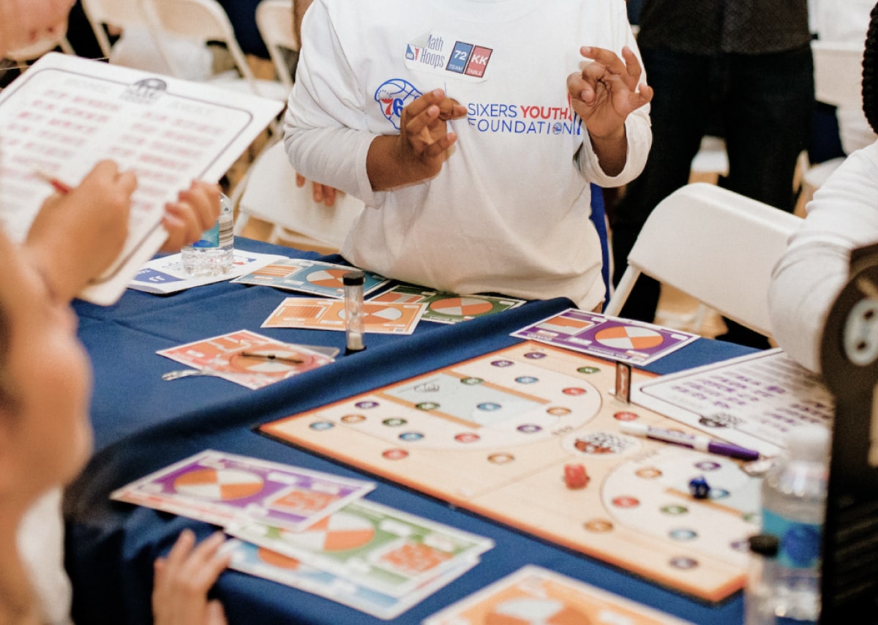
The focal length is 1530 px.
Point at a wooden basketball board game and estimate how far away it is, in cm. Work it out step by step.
Pixel: (530, 450)
Edges: (263, 426), (758, 531)
Span in pixels = √((758 - 263)² + (531 - 426)²) = 506 px
Actual span ≈ 44.6 cm
Distance from the camera = focal length × actual span / span in pixels = 1530 × 44.6 / 506 = 134.9 cm
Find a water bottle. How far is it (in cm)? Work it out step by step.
Pixel: (212, 246)
Edges: (197, 276), (231, 202)
Span in pixels = √((231 - 197)² + (276 - 202)²) = 81 px
Actual span ≈ 10.0 cm
Distance from the camera = focal length × actual span / span in pixels = 1530 × 10.0 / 81 = 188.9 cm
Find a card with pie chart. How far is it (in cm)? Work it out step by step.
Pixel: (373, 547)
Edges: (225, 528), (492, 547)
Span in pixels = √((492 - 225)² + (547 - 528)²) = 268 px
Actual span ≈ 21.5 cm
Distance from the camera = focal length × actual span / span in pixels = 1530 × 21.5 / 268 = 122.7 cm
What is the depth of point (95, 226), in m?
1.227
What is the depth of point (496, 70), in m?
1.740
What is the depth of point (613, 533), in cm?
123.9
